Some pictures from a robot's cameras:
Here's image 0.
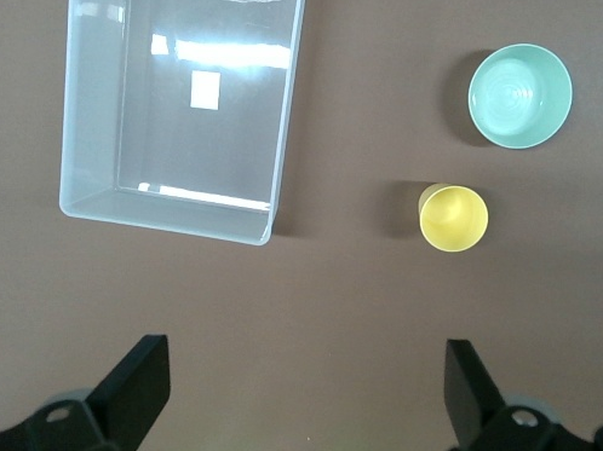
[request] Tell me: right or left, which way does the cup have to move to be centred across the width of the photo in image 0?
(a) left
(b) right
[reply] a
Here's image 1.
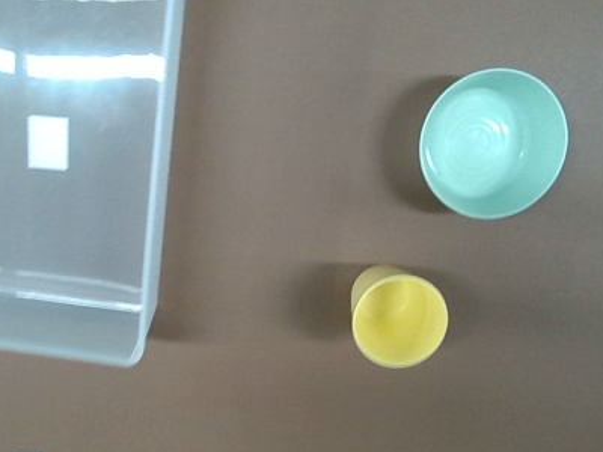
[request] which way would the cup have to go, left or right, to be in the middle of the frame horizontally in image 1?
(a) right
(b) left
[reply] b
